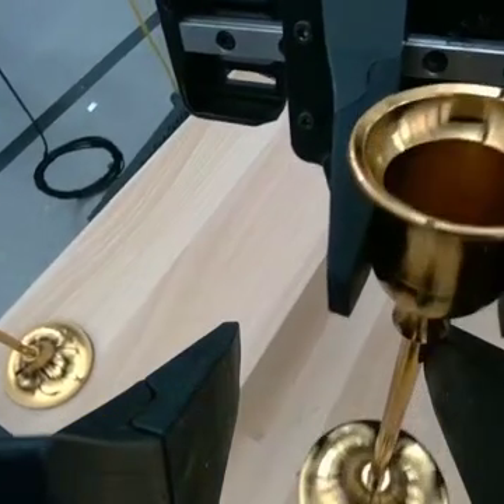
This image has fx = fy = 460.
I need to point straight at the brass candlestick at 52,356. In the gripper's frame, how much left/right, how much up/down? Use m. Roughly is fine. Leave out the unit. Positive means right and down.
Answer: (-0.18, 0.13)
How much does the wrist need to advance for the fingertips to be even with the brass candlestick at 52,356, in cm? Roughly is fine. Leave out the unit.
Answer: 19
